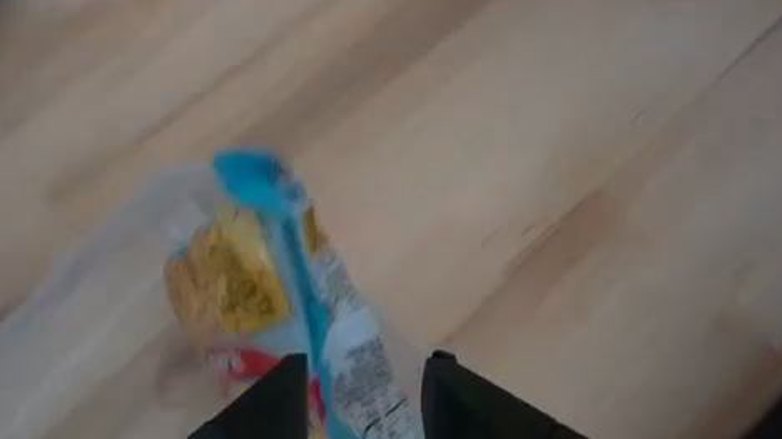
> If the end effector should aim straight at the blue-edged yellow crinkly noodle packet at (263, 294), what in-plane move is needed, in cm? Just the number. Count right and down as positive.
(-2.7, -0.4)
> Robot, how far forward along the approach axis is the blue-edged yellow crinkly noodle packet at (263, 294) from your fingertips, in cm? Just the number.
4.1
